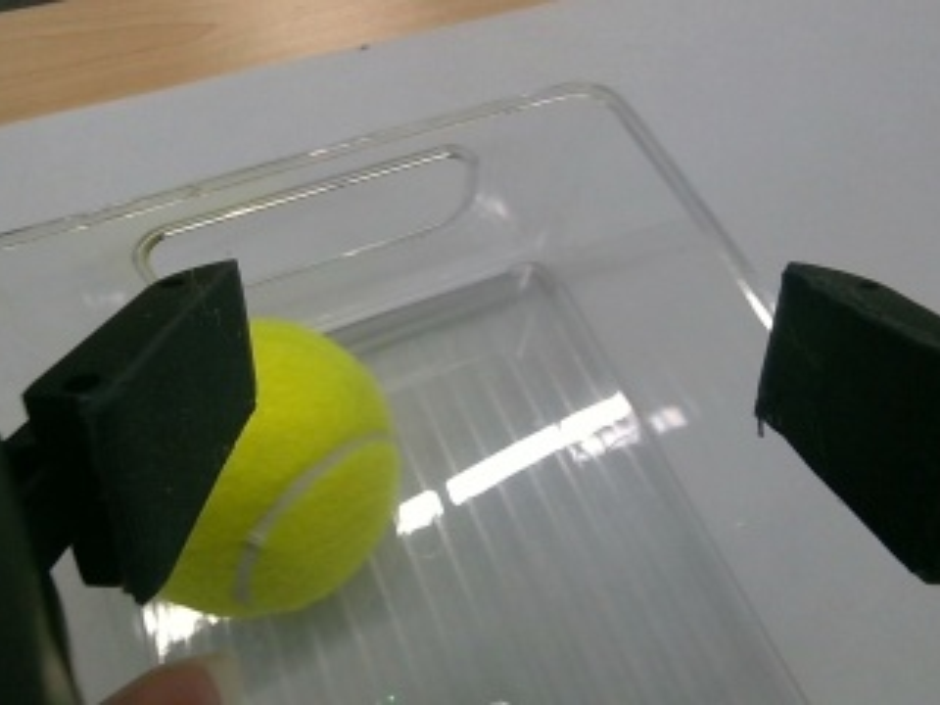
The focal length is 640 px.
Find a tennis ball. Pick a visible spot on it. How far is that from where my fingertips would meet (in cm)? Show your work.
Where the fingertips would meet: at (495, 325), depth ≈ 10.8 cm
Tennis ball: at (295, 512), depth ≈ 12.2 cm
Forward = object depth − fingertip depth = 12.2 − 10.8 = 1.4 cm
Right of the fingertips ≈ -3.8 cm
Down from the fingertips ≈ 3.5 cm
Distance = √(forward² + right² + down²) = √(1.4² + (-3.8)² + 3.5²) = 5.4 cm
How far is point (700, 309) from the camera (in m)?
0.217
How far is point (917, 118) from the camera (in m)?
0.272
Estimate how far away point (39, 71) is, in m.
0.286
